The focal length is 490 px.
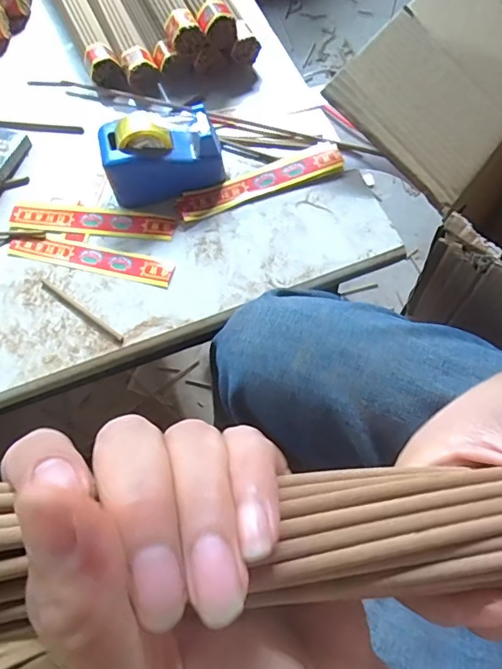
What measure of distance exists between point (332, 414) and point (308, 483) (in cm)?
18.5

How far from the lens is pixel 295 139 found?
454 mm

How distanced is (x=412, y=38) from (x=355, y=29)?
84.8cm

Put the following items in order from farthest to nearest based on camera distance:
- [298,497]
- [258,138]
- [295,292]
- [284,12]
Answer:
[284,12] → [258,138] → [295,292] → [298,497]

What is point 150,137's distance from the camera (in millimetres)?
404

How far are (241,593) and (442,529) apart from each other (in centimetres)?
6.1

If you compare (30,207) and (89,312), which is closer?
(89,312)

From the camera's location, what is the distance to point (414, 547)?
129mm

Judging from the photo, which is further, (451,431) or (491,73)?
(491,73)

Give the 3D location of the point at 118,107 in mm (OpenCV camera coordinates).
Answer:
(-133, -229, 492)

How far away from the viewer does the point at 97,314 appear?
0.397 meters

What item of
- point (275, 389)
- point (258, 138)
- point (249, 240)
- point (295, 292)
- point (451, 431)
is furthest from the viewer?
point (258, 138)

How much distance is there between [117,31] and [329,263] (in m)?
0.342

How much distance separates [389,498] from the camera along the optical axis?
0.137m

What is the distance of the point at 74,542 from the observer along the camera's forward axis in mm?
93

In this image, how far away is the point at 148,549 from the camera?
104 millimetres

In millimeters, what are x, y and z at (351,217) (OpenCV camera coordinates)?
(86, -101, 420)

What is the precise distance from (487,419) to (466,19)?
459 millimetres

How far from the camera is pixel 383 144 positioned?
1.366 feet

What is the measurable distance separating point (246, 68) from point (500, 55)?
24.4cm

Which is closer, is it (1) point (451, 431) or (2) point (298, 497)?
(2) point (298, 497)

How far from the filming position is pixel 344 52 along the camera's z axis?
112.1 centimetres

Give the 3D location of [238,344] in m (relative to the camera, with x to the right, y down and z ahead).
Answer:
(-0.009, 0.007, 0.340)
